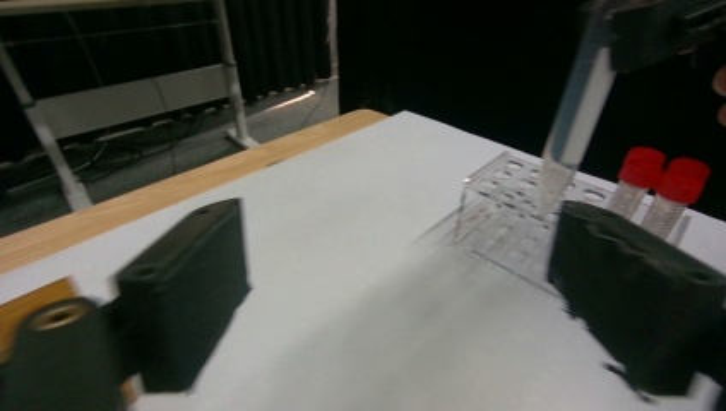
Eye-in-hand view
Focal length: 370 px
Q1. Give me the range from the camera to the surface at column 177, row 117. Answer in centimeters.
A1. 209.5 cm.

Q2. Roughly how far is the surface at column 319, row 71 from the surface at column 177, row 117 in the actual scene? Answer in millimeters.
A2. 1006 mm.

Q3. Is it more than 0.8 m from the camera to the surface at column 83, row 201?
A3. Yes.

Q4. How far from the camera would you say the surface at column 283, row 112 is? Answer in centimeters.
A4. 223.4 cm.

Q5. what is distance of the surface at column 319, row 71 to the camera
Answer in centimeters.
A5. 260.5 cm.

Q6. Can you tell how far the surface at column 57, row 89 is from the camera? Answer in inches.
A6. 59.4 in.

